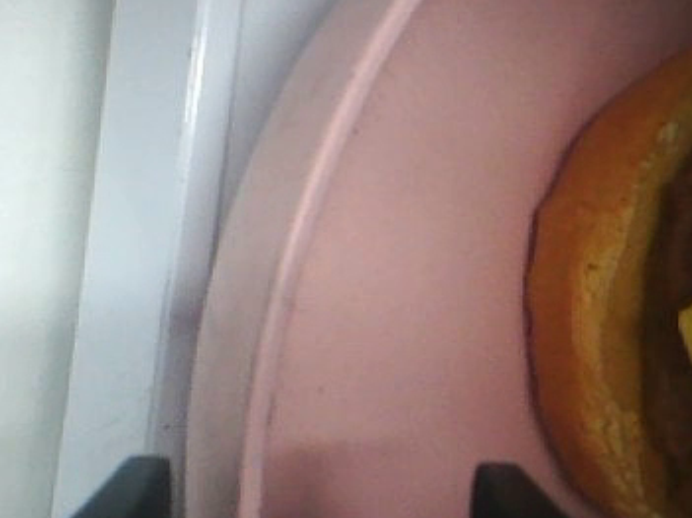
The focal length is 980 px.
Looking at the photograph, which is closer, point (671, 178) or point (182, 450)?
point (182, 450)

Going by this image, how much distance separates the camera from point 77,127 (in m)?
0.188

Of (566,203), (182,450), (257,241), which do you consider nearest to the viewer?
(257,241)

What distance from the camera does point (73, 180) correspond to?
0.618 feet

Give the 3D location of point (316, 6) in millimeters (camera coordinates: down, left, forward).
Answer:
(-42, 5, 167)

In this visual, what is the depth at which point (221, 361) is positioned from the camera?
0.123 metres

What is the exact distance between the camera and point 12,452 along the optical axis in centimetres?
18.3

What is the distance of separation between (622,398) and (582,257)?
2.7 centimetres

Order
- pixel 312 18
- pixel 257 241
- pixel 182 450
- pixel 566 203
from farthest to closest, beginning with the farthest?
1. pixel 566 203
2. pixel 312 18
3. pixel 182 450
4. pixel 257 241

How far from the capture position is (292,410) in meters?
0.159

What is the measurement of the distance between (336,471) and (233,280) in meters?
0.054

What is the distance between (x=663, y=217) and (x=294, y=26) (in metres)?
0.074

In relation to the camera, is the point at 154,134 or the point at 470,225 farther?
the point at 470,225

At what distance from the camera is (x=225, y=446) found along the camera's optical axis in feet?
0.387

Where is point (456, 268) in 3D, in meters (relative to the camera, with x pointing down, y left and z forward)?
(0.002, -0.021, 0.185)

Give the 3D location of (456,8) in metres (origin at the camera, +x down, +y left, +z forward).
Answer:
(-0.043, -0.019, 0.172)

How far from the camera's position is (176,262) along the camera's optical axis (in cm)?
14.7

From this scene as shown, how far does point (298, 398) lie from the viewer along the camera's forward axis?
6.32 inches

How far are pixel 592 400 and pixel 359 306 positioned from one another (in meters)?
0.048

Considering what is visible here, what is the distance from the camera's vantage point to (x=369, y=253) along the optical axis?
17.0 centimetres

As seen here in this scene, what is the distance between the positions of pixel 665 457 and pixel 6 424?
12.1cm

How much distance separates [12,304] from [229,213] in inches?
2.17

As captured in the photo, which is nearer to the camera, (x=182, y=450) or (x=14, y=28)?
(x=182, y=450)
